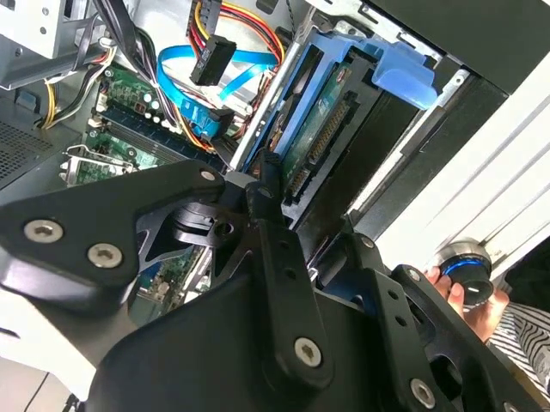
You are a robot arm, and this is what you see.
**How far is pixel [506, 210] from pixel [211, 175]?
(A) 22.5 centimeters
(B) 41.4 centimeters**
(B)

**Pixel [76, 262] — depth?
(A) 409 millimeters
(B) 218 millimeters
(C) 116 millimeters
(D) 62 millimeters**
(D)

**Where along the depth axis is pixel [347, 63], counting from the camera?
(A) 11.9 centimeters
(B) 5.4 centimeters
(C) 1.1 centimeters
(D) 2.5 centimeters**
(A)

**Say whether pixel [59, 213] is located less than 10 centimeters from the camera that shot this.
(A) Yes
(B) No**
(A)

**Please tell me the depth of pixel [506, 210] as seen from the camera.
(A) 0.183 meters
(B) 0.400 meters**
(B)

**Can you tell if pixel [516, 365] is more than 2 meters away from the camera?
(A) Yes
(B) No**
(B)

